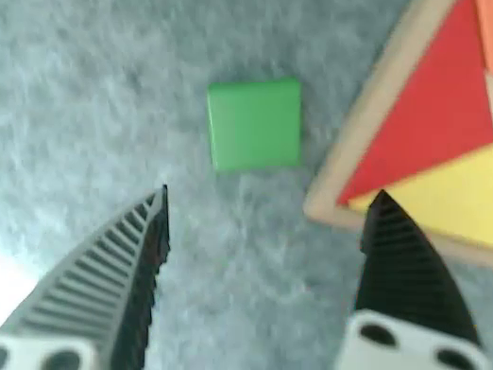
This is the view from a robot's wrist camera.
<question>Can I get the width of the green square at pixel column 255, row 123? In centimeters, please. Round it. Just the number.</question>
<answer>3</answer>
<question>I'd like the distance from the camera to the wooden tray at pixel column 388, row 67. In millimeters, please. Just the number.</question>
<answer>149</answer>
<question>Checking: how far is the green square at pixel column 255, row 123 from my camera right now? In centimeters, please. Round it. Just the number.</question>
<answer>16</answer>
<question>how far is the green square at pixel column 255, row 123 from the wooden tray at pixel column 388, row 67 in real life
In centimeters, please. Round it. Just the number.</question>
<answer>5</answer>
